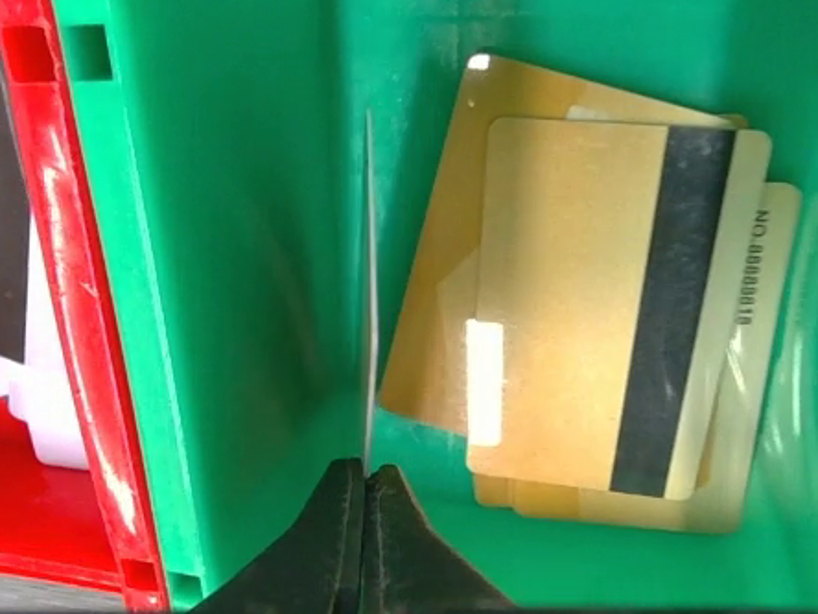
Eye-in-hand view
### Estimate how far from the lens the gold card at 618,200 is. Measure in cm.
Approximately 15.8 cm.

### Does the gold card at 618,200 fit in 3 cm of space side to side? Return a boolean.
False

